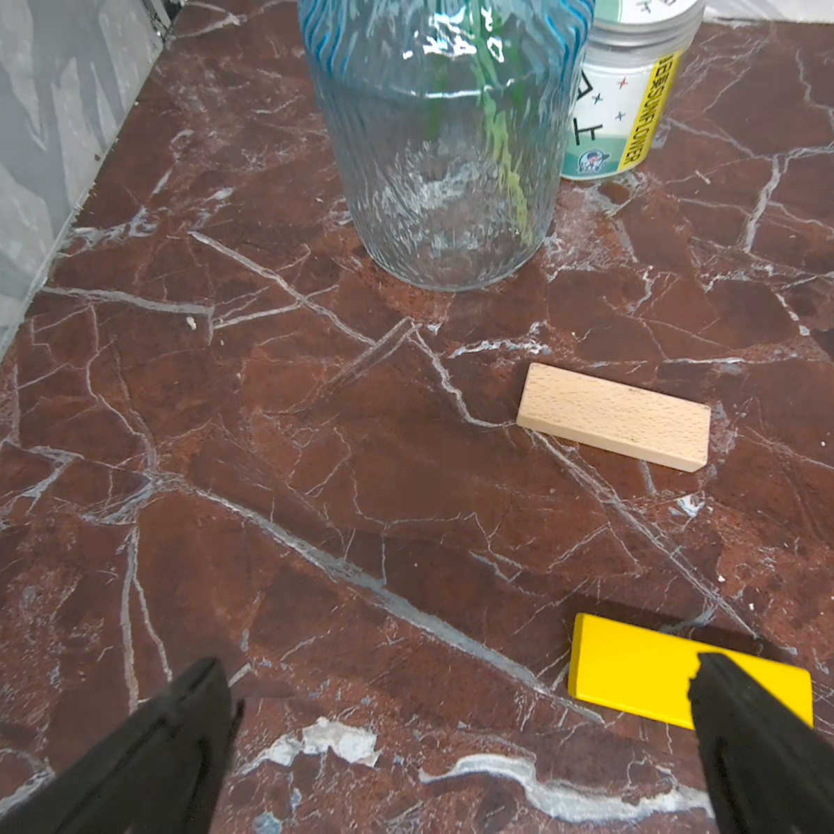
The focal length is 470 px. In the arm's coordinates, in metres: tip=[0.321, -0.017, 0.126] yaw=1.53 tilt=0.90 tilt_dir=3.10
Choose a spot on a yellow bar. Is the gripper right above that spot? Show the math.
Yellow bar: pixel (631, 667)
Spot straight below the gripper: (459, 659)
Gap right in the image ≈ 0.068 m
Gap up in the image ≈ -0.003 m
Image right, in the arm's axes = (cos(yaw), sin(yaw)) = (cos(1.53), sin(1.53)) = (0.041, 0.999)
Image up, in the arm's axes = (-sin(yaw), cos(yaw)) = (-0.999, 0.041)
Move = gap right × image right + gap up × image up = 0.068 × (0.041, 0.999) + (-0.003) × (-0.999, 0.041) = (0.006, 0.068) m
Target = tip + move = (0.321, -0.017) + (0.006, 0.068) = (0.327, 0.051) m
Length of the move = √(0.006² + 0.068²) = 0.068 m
Lined up (within 0.02 m)? 0.068 ≥ 0.02, so no
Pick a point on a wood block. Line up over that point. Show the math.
Wood block: pixel (631, 421)
Spot straight below the gripper: (459, 659)
Gap right in the image ≈ 0.083 m
Gap up in the image ≈ 0.096 m
Image right, in the arm's axes = (cos(yaw), sin(yaw)) = (cos(1.53), sin(1.53)) = (0.041, 0.999)
Image up, in the arm's axes = (-sin(yaw), cos(yaw)) = (-0.999, 0.041)
Move = gap right × image right + gap up × image up = 0.083 × (0.041, 0.999) + 0.096 × (-0.999, 0.041) = (-0.093, 0.087) m
Target = tip + move = (0.321, -0.017) + (-0.093, 0.087) = (0.228, 0.070) m
Length of the move = √((-0.093)² + 0.087²) = 0.127 m
Already lined up (within 0.02 m)? 0.127 ≥ 0.02, so no
